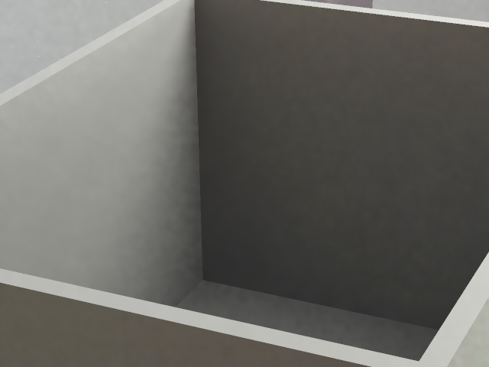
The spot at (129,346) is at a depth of 0.515 metres.
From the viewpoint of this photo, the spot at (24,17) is 3.770 metres away.
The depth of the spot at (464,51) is 0.831 metres.
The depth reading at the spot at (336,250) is 0.926 metres.
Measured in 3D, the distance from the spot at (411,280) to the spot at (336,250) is 0.056 metres.
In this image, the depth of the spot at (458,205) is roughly 0.873 metres.
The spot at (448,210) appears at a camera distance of 0.878 metres.
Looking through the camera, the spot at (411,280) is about 0.910 metres away.
